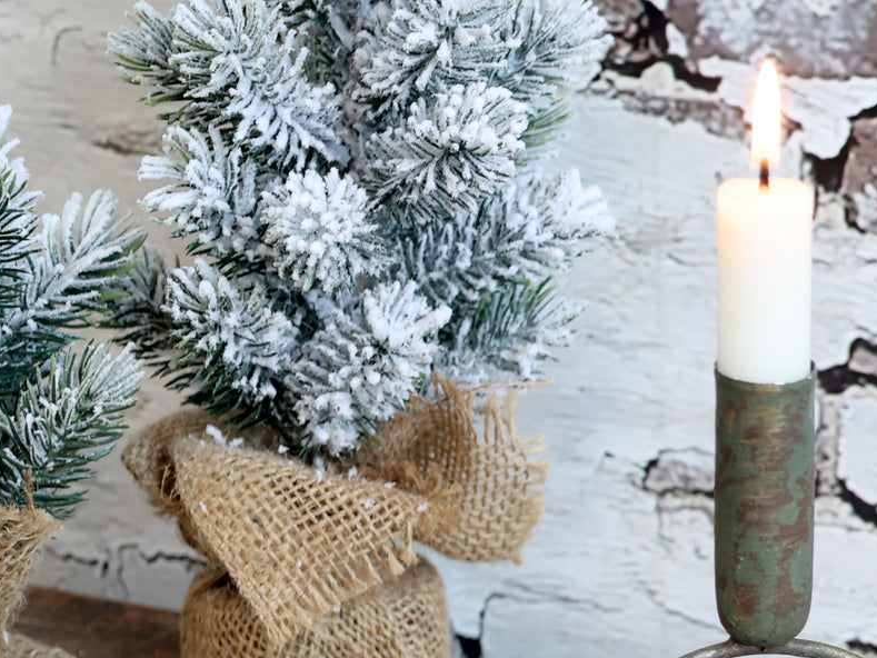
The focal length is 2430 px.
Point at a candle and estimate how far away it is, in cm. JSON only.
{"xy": [765, 259], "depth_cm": 52.1}
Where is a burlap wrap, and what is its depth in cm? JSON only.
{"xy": [332, 572], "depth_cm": 66.3}
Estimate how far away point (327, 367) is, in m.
0.664
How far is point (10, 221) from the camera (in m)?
0.632
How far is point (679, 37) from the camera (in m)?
0.751
